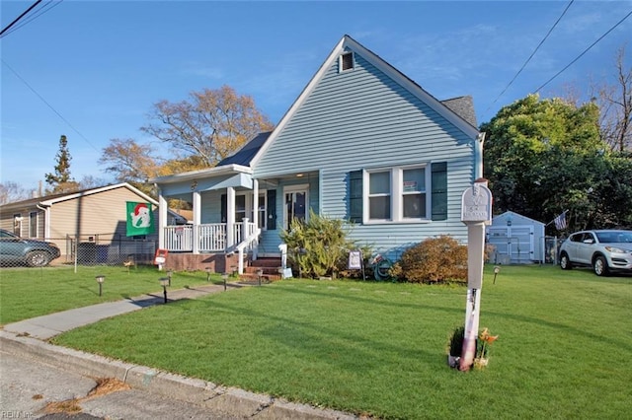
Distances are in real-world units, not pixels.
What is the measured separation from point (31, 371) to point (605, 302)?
9403mm

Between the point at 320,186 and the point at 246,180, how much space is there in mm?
2756

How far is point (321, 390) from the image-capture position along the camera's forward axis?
133 inches

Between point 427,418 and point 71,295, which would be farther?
point 71,295

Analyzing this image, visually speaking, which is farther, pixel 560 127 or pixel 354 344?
pixel 560 127

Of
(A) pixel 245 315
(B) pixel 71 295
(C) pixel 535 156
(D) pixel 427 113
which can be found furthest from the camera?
(C) pixel 535 156

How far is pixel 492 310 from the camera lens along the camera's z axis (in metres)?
6.51

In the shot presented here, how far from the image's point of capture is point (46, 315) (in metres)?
6.99

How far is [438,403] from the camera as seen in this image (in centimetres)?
309

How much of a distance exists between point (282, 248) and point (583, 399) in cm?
903

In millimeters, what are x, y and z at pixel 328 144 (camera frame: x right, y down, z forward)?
(397, -2115, 12734)

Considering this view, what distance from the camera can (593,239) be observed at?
1354 centimetres

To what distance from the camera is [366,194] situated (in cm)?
1192

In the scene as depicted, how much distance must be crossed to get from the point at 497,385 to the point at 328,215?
9.33m

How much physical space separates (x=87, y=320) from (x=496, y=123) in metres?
26.9

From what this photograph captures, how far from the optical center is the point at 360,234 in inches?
467

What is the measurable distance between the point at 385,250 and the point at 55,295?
327 inches

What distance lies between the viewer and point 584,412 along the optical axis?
2.94 meters

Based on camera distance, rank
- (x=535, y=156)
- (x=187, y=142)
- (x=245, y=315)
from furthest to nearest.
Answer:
1. (x=187, y=142)
2. (x=535, y=156)
3. (x=245, y=315)

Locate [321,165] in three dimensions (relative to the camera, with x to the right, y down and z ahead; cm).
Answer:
(18, -145, 1280)

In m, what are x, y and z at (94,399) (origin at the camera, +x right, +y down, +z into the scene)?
(-2.16, 1.85, 3.85)

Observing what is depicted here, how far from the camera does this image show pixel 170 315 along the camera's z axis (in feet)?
21.3

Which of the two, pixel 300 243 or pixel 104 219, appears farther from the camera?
pixel 104 219
